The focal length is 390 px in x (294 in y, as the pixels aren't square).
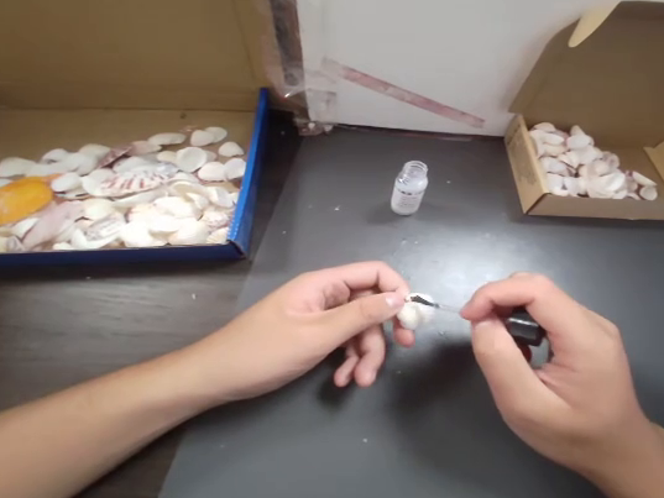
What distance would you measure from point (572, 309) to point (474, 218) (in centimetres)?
17.5

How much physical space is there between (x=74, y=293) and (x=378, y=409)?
0.730ft

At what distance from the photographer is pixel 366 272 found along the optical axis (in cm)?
23.2

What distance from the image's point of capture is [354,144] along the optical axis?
36.0 cm

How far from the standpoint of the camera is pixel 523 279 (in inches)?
6.47

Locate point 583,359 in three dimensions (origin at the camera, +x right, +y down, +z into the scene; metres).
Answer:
(0.103, 0.061, 0.156)

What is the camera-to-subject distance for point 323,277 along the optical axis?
0.23m

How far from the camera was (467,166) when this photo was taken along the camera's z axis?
0.34 meters

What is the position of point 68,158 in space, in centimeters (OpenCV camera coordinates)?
(-21.2, -10.0, 35.0)

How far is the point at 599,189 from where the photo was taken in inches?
11.67

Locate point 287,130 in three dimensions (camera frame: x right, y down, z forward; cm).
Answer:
(-4.3, -15.1, 37.0)

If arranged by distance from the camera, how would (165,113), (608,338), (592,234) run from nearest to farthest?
(608,338) < (592,234) < (165,113)

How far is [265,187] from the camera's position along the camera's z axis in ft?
1.12

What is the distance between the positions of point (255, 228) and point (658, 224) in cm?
34.8

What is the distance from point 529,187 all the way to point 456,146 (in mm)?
97

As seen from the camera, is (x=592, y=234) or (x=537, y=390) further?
(x=592, y=234)

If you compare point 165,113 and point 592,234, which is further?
point 165,113

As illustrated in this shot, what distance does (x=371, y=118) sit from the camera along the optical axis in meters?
0.35

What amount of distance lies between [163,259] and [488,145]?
311 millimetres

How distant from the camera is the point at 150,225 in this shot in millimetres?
286

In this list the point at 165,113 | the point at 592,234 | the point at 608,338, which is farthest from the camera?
the point at 165,113

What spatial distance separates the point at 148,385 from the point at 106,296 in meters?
0.12
